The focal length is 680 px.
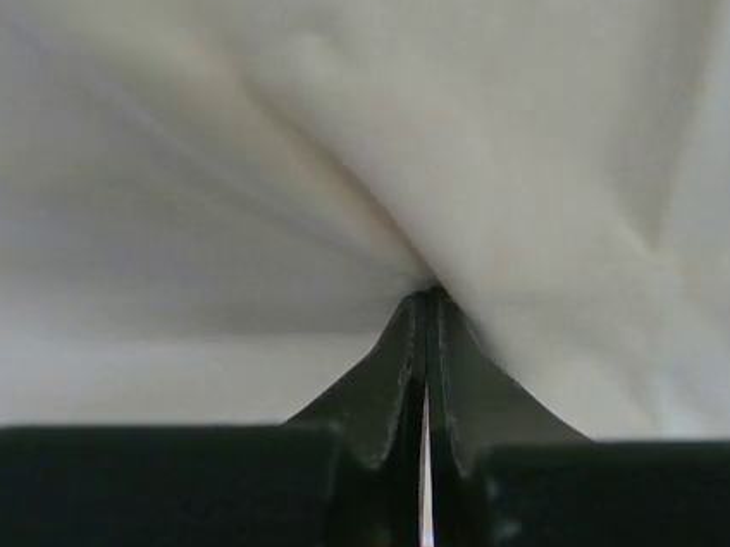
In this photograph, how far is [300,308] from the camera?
0.155 meters

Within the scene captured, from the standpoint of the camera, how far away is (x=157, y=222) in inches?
5.49

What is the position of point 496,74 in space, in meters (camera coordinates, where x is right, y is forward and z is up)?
(0.024, 0.118, 0.036)

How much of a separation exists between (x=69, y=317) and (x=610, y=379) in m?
0.128

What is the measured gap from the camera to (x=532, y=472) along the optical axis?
0.107 ft

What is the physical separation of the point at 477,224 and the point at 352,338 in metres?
0.045

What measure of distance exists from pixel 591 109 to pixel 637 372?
74 millimetres

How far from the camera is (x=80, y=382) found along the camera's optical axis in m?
0.166

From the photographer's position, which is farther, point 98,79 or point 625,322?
point 625,322

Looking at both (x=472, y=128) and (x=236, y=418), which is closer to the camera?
(x=472, y=128)

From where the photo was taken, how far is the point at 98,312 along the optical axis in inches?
6.14

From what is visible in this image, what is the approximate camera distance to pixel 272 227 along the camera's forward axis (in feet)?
0.454

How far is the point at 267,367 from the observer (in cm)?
16.6

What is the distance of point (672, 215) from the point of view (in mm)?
134

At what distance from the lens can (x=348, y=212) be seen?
134 mm

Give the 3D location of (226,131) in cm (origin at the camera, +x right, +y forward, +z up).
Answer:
(-2.4, 12.2, 2.5)

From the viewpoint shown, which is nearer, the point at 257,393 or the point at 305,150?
the point at 305,150

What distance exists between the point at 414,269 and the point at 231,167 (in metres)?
0.043

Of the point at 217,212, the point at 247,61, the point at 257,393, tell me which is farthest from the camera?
the point at 257,393

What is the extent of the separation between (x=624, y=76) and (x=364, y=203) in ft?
0.179

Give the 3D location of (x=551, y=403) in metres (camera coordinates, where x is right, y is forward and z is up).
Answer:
(0.048, 0.171, -0.033)

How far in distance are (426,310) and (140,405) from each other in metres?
0.080

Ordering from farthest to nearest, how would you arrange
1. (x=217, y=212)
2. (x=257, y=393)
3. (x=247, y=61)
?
1. (x=257, y=393)
2. (x=217, y=212)
3. (x=247, y=61)
